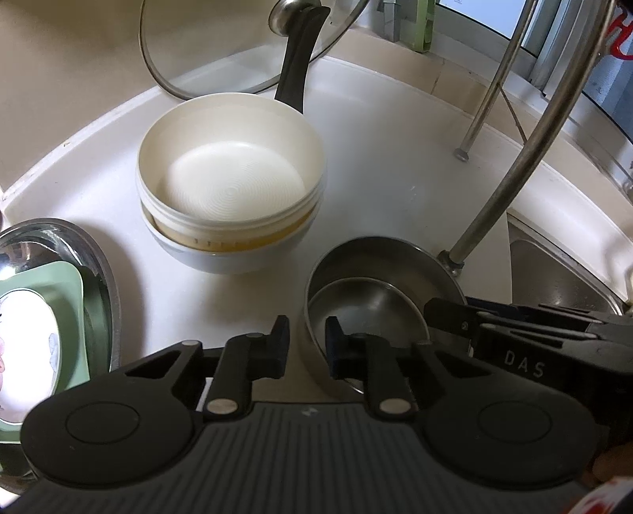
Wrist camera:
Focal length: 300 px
Could you check which is nearer to the camera, the steel oval dish near [99, 269] or the spot at [228, 127]? Answer in a sentence.
Answer:
In the depth comparison of the steel oval dish near [99, 269] and the spot at [228, 127], the closer one is the steel oval dish near [99, 269].
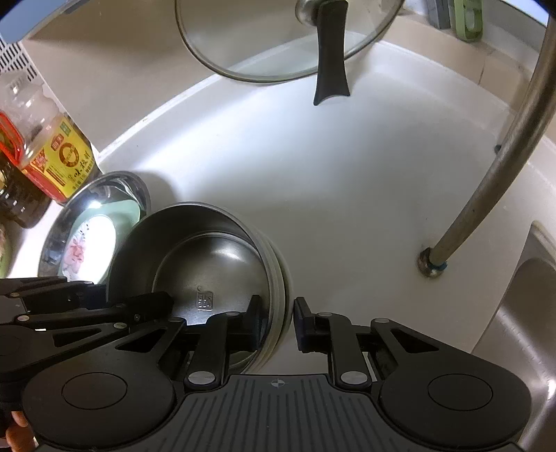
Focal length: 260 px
Could you check which is nearer to the camera, the spot at [491, 319] or the faucet pipe near [486, 180]? Answer in a sentence.
Answer:
In the depth comparison of the spot at [491, 319] and the faucet pipe near [486, 180], the closer one is the faucet pipe near [486, 180].
